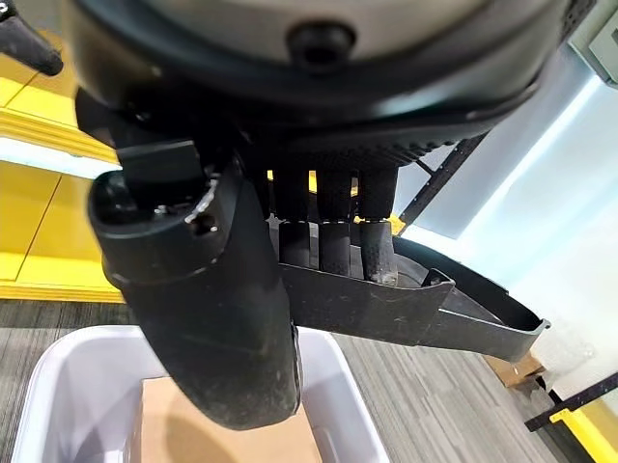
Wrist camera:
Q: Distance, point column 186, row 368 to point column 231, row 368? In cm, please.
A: about 1.0 centimeters
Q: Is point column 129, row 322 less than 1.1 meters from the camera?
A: yep
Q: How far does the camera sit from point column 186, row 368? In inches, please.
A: about 2.7 inches
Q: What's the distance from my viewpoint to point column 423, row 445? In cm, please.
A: about 96.7 centimeters
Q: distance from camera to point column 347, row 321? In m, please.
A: about 0.098 meters
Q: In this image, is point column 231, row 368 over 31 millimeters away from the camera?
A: yep
